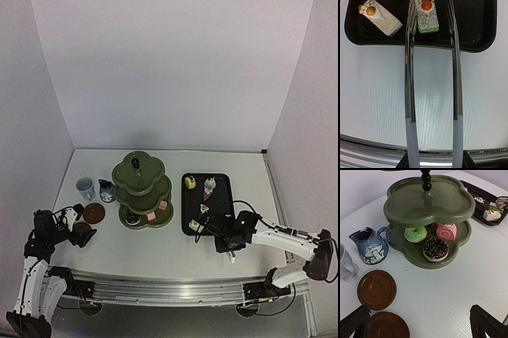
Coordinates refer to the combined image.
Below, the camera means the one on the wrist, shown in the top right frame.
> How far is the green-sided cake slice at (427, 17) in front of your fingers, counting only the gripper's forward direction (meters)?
0.119 meters
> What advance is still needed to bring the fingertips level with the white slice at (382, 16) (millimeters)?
117 millimeters
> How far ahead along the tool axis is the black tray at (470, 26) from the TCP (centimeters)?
15.6 centimeters
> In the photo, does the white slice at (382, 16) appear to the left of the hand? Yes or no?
yes
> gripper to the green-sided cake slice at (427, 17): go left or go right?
left
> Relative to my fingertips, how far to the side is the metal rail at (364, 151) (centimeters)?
15.3 centimeters to the left
